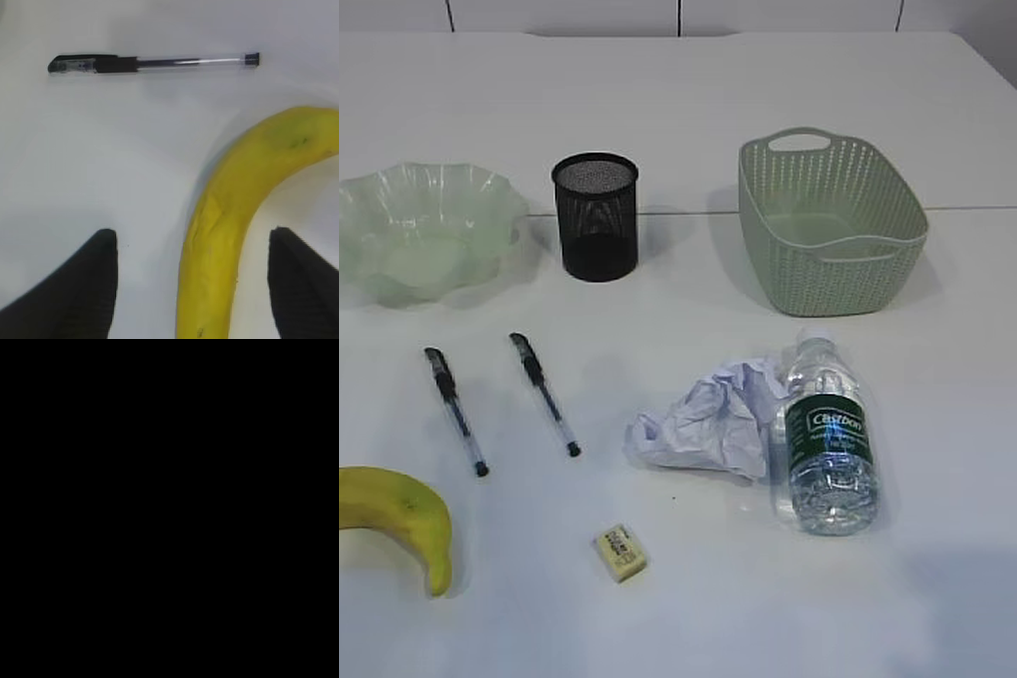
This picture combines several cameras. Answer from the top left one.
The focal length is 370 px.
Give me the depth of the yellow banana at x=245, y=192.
8.2 in
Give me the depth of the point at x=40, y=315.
3.0 in
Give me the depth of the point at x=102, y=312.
4.1 in
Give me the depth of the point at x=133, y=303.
10.5 in
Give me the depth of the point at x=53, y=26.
11.1 in
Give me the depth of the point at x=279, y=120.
8.2 in
